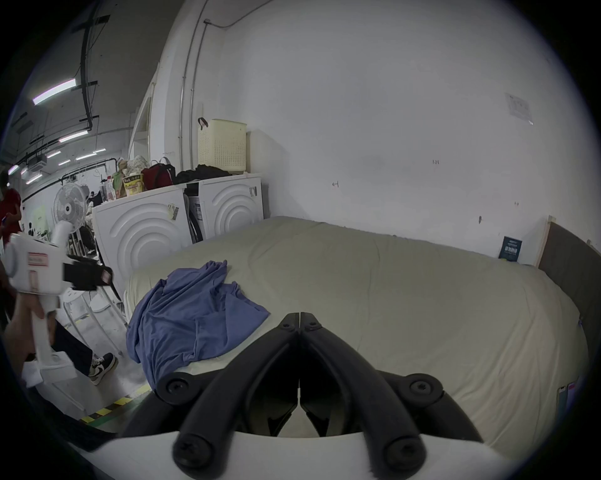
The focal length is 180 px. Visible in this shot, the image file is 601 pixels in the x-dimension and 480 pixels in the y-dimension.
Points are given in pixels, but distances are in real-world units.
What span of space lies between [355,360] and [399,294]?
1.632 ft

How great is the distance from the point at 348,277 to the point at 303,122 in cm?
115.8

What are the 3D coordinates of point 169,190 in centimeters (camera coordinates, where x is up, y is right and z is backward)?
(27.3, -71.5, -77.7)

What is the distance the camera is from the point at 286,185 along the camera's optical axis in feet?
4.58

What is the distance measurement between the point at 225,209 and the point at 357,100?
3.761 feet

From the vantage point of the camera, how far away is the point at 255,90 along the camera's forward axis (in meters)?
1.24

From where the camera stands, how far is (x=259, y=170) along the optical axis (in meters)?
1.51

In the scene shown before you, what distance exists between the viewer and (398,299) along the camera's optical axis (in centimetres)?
44.3

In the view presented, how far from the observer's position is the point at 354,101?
89.0 cm

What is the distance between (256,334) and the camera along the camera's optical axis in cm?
36.1

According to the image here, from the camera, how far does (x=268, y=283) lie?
544 millimetres

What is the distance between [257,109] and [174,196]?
111.6cm

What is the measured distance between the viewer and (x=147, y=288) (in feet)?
1.52

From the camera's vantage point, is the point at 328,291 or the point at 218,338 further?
the point at 328,291

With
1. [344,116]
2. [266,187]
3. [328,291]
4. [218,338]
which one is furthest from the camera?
[266,187]

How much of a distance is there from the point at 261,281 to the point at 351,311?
0.963ft

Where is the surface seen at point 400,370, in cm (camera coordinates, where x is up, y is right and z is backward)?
(-25.2, 19.3, -24.7)

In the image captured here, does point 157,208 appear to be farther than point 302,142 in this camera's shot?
No

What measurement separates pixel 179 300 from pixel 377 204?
1.12 m

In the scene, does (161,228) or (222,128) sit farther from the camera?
(222,128)

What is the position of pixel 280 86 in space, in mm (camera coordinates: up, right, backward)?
(1284, -170, -1111)

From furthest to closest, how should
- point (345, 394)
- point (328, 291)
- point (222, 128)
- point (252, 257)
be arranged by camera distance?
point (222, 128) → point (252, 257) → point (328, 291) → point (345, 394)

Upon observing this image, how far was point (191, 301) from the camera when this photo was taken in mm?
436
